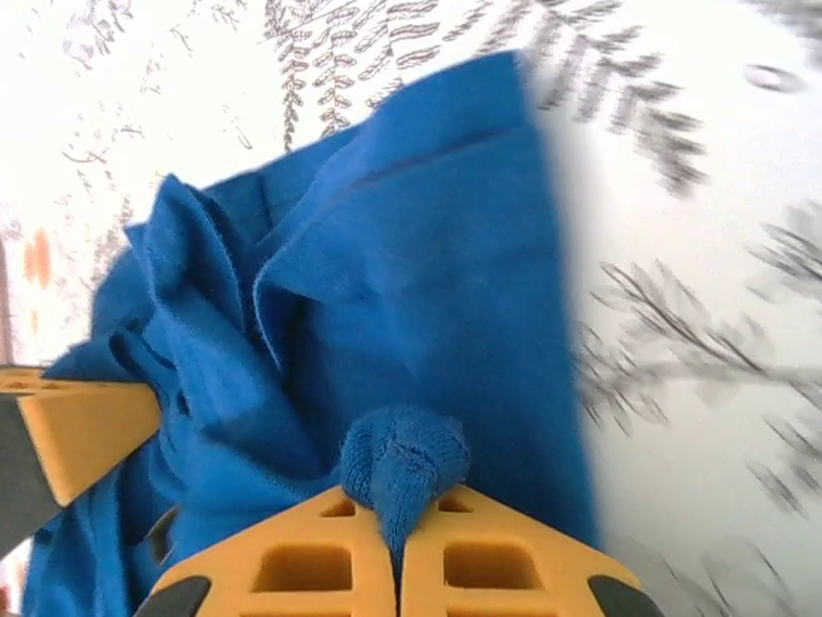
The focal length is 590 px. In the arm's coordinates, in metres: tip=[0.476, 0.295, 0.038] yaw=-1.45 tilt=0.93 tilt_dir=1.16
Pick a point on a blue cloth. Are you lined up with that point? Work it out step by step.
Blue cloth: at (338, 315)
Going straight down, the gripper lands at: (477, 481)
Error right in the picture ≈ -0.030 m
Error up in the picture ≈ 0.029 m
Picture right, in the arm's axes = (cos(yaw), sin(yaw)) = (cos(-1.45), sin(-1.45)) = (0.121, -0.993)
Picture up, in the arm's axes = (-sin(yaw), cos(yaw)) = (0.993, 0.121)
Move = error right × picture right + error up × picture up = -0.030 × (0.121, -0.993) + 0.029 × (0.993, 0.121) = (0.025, 0.033) m
New position = tip + move = (0.476, 0.295) + (0.025, 0.033) = (0.501, 0.328) m
Distance to move = √(0.025² + 0.033²) = 0.041 m
Lined up (within 0.02 m)? 0.041 ≥ 0.02, so no
